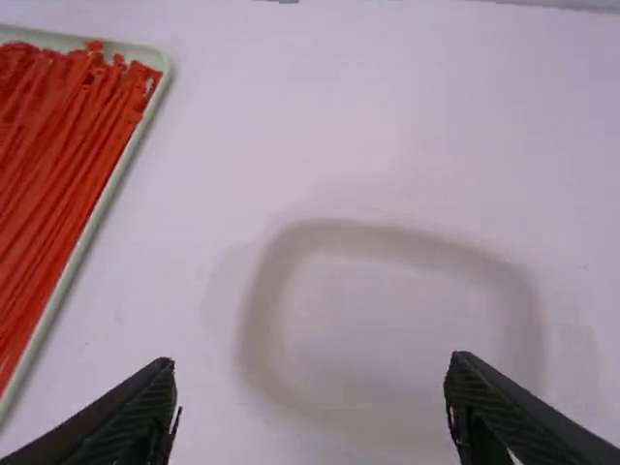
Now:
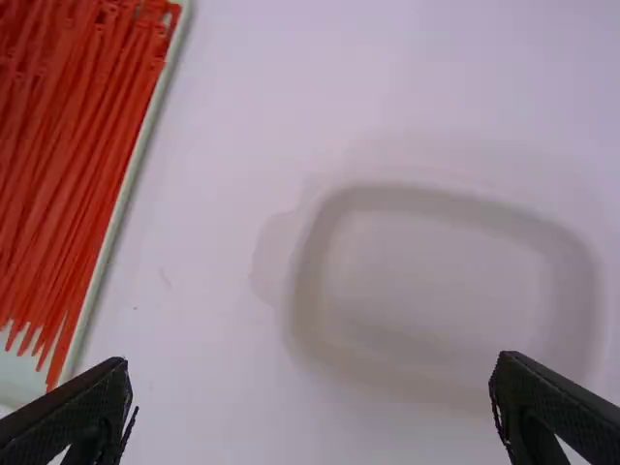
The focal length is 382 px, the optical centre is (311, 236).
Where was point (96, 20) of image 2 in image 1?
[84, 82]
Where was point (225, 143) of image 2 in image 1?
[192, 188]
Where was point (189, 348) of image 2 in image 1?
hidden
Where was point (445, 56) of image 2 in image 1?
[396, 116]
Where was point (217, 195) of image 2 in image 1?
[180, 235]
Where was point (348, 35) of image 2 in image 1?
[310, 98]
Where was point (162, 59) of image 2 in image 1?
[140, 114]
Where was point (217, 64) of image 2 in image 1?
[191, 120]
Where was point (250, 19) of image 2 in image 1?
[224, 84]
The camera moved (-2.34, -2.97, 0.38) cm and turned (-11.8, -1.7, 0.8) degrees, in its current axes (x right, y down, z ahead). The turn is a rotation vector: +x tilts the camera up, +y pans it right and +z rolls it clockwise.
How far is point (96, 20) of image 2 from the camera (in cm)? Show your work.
Same point in image 1: (84, 82)
Lens distortion: small
Corrected for the turn = (84, 82) rotated by (11.8, 1.7, -0.8) degrees = (72, -12)
Disparity in y = -12 - 20 = -32 px
Pixels from centre = -12 - 236 = -248 px
Depth = (focal length · move down - pixels from centre · move ahead) / disparity = (382 · (-2.97) - (-248) · 0.38) / (-32) = (-1134.54 - (-94.24)) / (-32) = -1040.3 / (-32) = 32.5 cm
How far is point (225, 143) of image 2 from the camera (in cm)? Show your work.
Same point in image 1: (192, 188)
Lens distortion: small
Corrected for the turn = (192, 188) rotated by (11.8, 1.7, -0.8) degrees = (198, 107)
Disparity in y = 107 - 143 = -36 px
Pixels from centre = 107 - 236 = -129 px
Depth = (focal length · move down - pixels from centre · move ahead) / disparity = (382 · (-2.97) - (-129) · 0.38) / (-36) = (-1134.54 - (-49.02)) / (-36) = -1085.52 / (-36) = 30.2 cm
